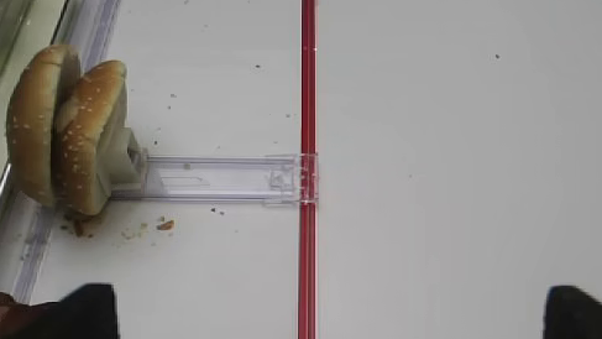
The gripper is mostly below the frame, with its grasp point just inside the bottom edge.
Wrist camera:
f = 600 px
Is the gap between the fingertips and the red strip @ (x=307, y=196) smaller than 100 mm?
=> no
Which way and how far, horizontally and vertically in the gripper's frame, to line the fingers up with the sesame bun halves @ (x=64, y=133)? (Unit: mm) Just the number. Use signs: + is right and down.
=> (-140, 29)
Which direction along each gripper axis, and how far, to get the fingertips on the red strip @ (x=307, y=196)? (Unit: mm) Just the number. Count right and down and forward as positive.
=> (-15, 93, 265)
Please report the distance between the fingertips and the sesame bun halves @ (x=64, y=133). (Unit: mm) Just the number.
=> 252
